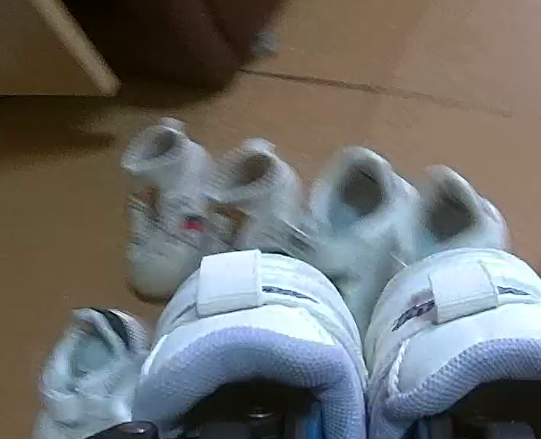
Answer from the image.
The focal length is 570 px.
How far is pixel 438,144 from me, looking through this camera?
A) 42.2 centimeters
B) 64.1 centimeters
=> A)
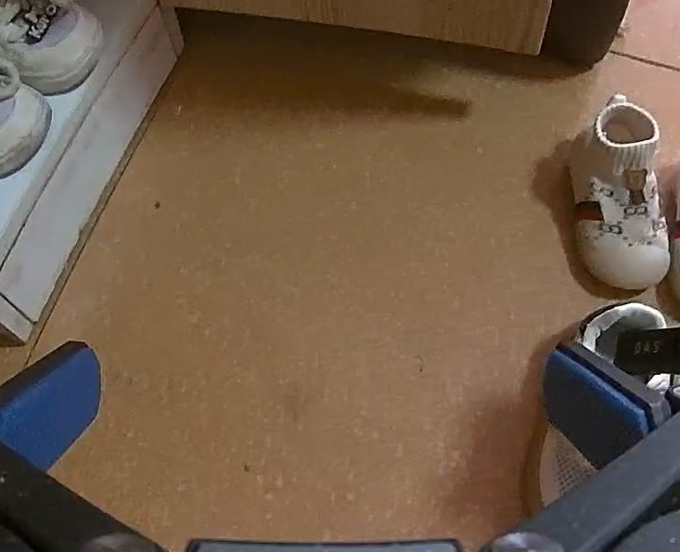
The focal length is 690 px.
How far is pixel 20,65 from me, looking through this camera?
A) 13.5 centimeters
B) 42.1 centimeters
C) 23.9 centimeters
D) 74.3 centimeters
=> B)
